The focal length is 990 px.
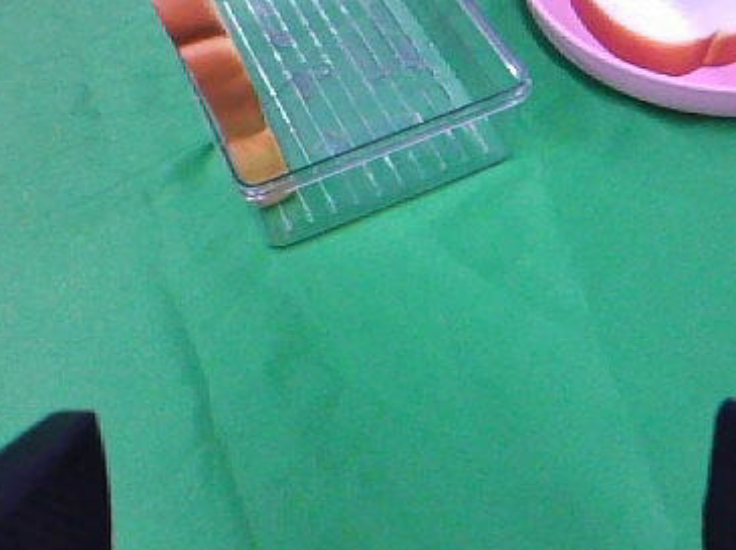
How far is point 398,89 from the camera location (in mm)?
486

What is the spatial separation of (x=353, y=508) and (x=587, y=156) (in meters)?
0.194

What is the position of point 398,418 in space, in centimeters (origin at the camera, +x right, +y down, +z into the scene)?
(1.2, 5.5, 38.8)

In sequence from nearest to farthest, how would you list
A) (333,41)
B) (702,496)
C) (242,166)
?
1. (702,496)
2. (242,166)
3. (333,41)

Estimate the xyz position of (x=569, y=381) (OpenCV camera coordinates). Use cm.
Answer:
(7.9, 4.2, 39.0)

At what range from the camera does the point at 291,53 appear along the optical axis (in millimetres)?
509

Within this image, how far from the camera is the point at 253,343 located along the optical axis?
41.4 cm

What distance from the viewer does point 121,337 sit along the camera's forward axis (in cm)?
42.2

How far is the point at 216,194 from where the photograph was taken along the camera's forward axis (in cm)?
46.0

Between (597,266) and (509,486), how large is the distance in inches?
4.12

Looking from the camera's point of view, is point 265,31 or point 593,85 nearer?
point 593,85

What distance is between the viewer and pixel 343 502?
0.372m

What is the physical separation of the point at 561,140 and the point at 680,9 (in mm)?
87

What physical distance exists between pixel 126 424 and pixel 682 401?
216mm

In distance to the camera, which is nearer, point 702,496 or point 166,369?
point 702,496

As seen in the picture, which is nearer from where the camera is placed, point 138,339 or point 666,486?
point 666,486

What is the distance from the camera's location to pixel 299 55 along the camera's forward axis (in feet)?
1.664

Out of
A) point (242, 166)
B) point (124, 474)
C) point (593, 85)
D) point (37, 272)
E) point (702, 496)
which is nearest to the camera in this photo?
point (702, 496)

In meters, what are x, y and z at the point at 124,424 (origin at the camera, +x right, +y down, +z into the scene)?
(-0.095, 0.058, 0.399)

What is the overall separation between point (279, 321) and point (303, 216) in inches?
1.97

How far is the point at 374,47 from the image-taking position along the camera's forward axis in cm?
50.4

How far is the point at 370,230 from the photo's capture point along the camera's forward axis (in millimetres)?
440

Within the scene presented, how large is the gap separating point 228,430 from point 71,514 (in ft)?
0.940
